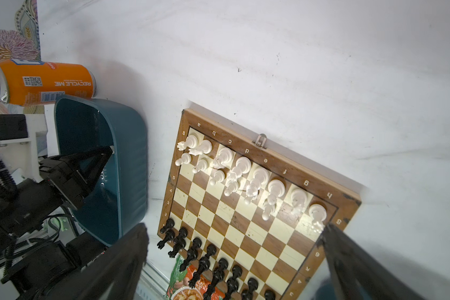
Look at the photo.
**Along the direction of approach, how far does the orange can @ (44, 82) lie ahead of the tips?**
22.4 centimetres

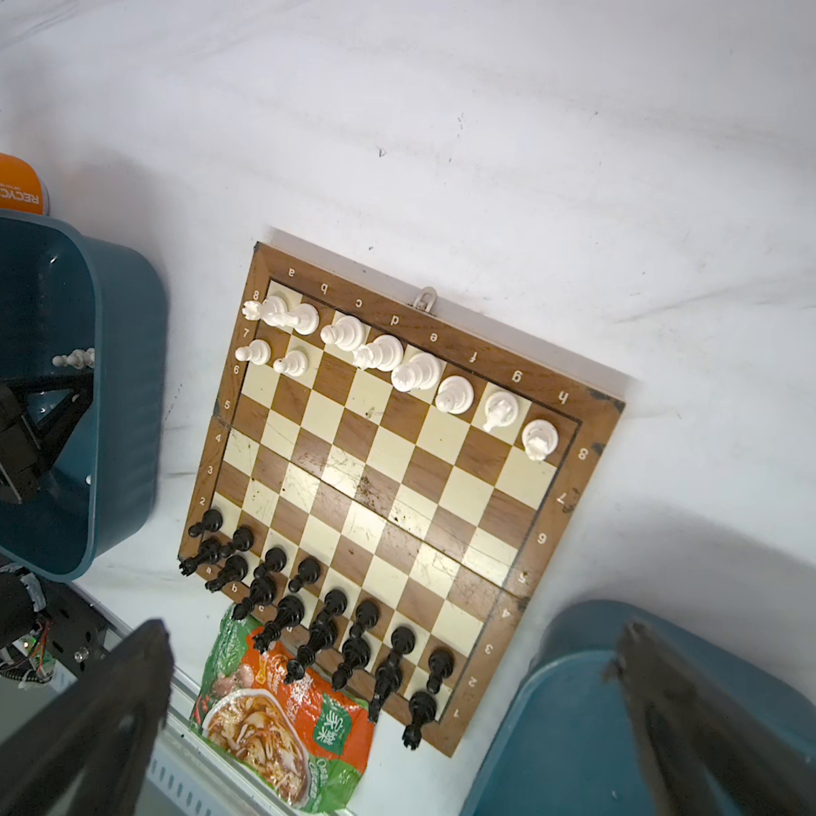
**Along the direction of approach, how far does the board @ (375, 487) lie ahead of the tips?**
16.9 centimetres

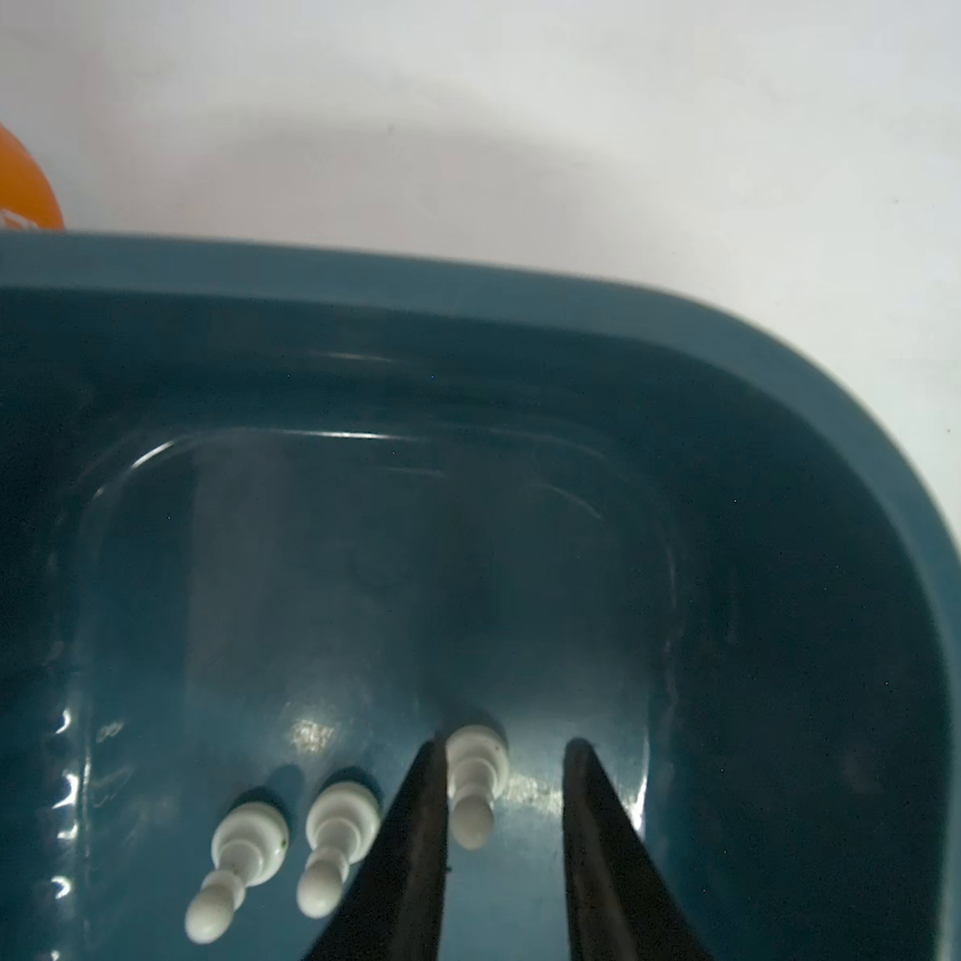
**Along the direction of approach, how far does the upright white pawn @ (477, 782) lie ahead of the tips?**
1.6 centimetres

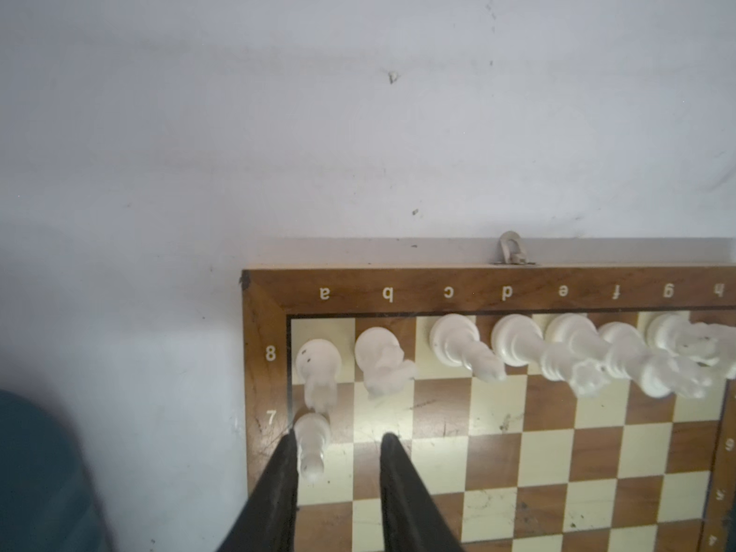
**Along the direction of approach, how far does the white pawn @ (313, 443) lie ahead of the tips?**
2.0 centimetres

